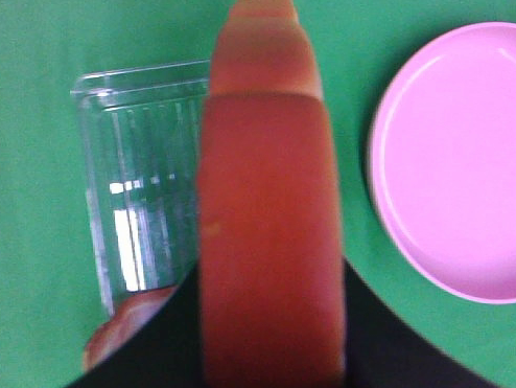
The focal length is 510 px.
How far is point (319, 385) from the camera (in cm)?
6.3
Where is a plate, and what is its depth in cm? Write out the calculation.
Position in the image: (485, 142)
Endpoints: (485, 23), (485, 301)
Span in pixels = 301 - 23 = 278 px
True span ≈ 20.4 cm
Depth = focal length · true span / span in pixels = 510 · 20.4 / 278 = 37.4 cm
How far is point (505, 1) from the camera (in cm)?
42.4
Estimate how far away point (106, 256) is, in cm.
35.5
